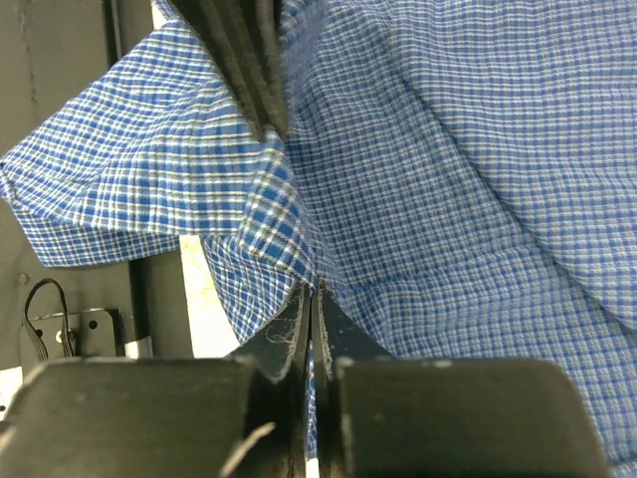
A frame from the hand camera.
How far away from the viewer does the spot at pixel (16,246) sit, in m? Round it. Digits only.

0.29

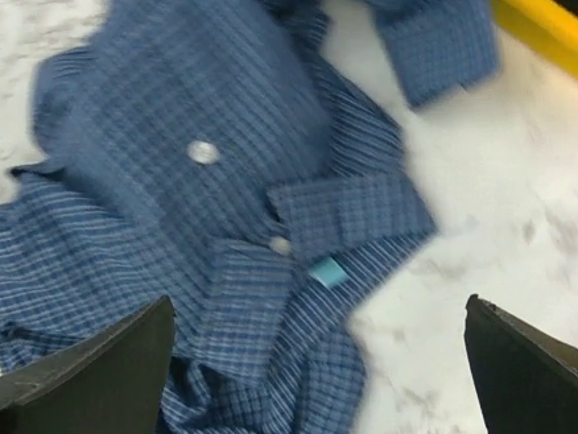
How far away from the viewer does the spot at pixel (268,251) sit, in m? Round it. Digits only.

0.32

